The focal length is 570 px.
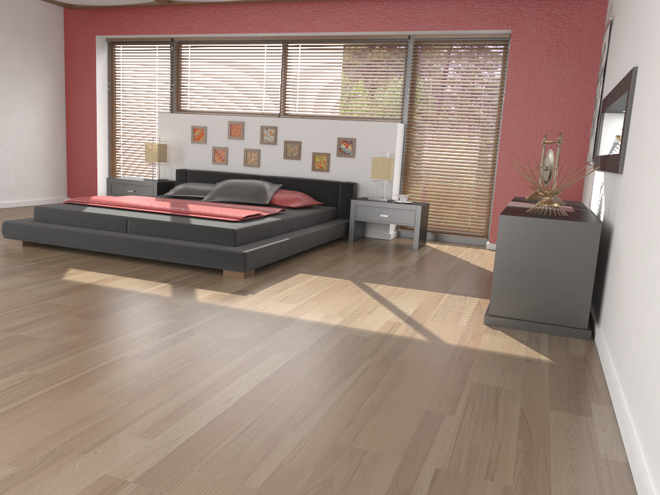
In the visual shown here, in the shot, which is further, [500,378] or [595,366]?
[595,366]

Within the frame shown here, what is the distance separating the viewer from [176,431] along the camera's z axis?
5.87 feet

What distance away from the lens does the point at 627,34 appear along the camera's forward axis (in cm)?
332

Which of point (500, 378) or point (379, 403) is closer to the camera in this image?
point (379, 403)

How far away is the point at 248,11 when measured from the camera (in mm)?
6277

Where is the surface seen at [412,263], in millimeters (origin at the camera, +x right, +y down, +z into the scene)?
(690, 132, 4764)

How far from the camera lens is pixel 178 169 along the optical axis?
657cm

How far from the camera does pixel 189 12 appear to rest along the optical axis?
6529 millimetres

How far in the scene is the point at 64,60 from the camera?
723 centimetres

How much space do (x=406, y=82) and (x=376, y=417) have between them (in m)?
4.69

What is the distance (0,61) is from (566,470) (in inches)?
276

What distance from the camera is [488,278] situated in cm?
435

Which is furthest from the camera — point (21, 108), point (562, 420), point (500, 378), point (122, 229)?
point (21, 108)

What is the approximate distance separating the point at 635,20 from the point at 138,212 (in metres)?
3.63

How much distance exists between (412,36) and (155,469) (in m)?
5.32

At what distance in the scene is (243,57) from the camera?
663cm

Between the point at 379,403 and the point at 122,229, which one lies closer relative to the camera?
the point at 379,403

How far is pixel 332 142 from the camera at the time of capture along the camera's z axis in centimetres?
605

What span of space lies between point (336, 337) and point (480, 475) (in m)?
1.22

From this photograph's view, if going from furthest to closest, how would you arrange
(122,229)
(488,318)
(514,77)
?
(514,77) > (122,229) > (488,318)

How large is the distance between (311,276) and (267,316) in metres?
1.03

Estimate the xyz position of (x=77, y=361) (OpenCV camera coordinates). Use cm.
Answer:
(-102, 46, 230)

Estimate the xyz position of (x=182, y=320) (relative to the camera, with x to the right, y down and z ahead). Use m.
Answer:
(-0.75, 0.37, 2.90)
